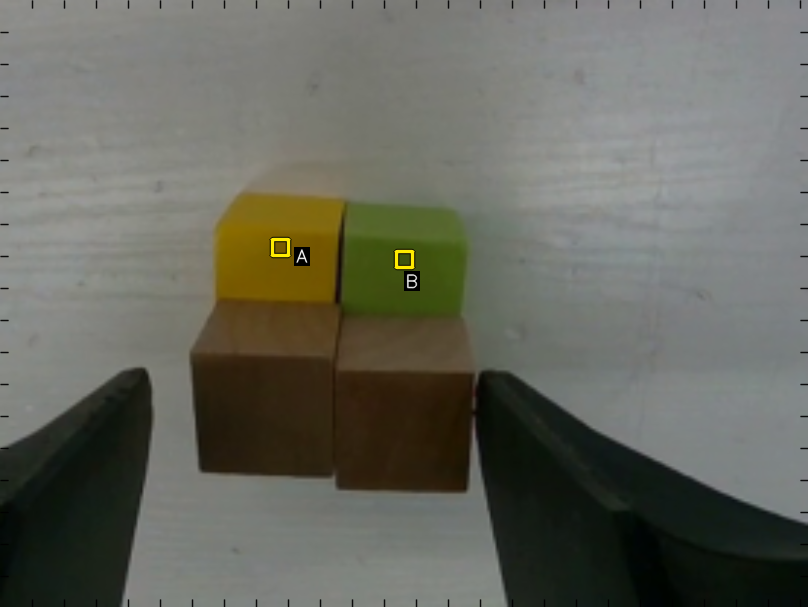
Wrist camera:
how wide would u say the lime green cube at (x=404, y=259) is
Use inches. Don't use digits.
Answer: one inch
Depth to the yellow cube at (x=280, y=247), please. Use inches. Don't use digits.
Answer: six inches
